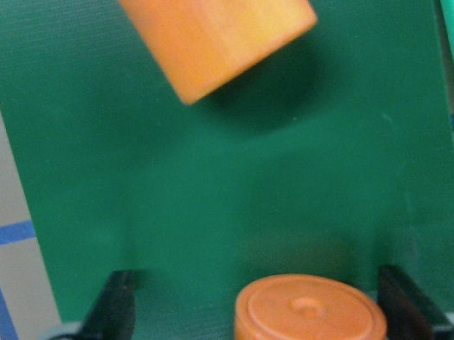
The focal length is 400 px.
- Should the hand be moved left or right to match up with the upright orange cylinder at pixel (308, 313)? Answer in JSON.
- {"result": "right"}
